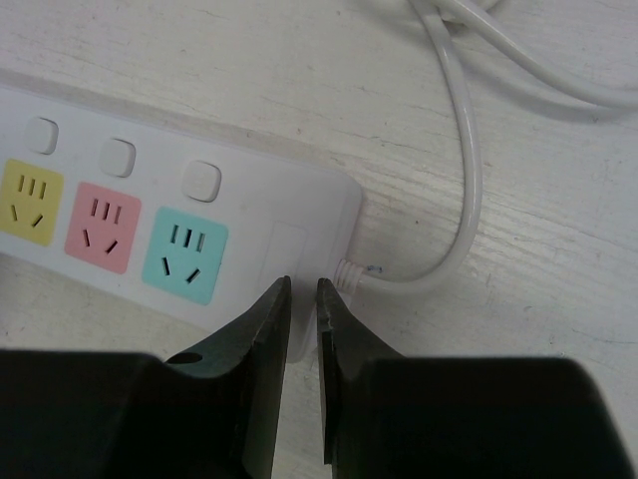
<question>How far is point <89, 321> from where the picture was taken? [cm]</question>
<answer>20.9 cm.</answer>
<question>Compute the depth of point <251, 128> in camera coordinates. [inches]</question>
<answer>7.3 in.</answer>
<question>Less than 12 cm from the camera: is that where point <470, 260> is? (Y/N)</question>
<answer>N.</answer>
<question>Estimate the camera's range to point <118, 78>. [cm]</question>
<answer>20.0 cm.</answer>
